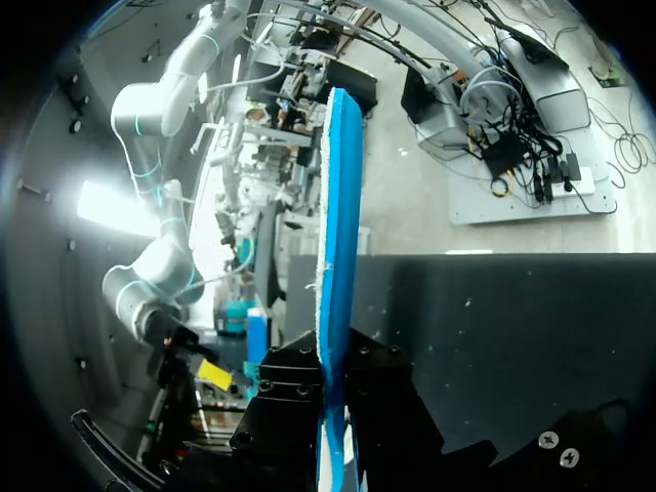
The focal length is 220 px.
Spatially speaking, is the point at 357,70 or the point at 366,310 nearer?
the point at 366,310

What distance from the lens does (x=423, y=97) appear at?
0.706 m

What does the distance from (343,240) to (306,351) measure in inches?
2.07

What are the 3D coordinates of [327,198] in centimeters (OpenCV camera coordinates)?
(-0.2, -1.8, 7.1)

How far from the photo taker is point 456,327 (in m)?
0.172

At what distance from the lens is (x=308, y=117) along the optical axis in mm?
2503

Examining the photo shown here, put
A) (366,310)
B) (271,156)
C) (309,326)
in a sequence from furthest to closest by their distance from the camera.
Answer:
(271,156), (309,326), (366,310)

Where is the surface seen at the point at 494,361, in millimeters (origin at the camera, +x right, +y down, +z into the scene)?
(134, 91, 127)

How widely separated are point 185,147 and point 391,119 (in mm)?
4623

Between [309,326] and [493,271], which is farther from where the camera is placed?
[309,326]

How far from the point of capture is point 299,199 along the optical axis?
10.954ft

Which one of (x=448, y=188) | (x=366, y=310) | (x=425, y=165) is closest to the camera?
(x=366, y=310)

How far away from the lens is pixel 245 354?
1.687 metres

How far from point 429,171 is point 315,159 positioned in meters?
1.435

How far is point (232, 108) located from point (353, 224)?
6.346 m

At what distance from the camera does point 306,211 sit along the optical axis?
313.3 centimetres

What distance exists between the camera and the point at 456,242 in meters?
0.928

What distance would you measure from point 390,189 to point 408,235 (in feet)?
1.323

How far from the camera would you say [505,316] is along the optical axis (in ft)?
0.420

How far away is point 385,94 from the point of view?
1.562 m

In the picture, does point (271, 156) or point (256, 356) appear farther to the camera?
point (271, 156)

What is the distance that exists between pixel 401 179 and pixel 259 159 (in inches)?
117.14

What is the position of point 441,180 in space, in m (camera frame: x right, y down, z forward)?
(0.583, -0.388, 1.036)
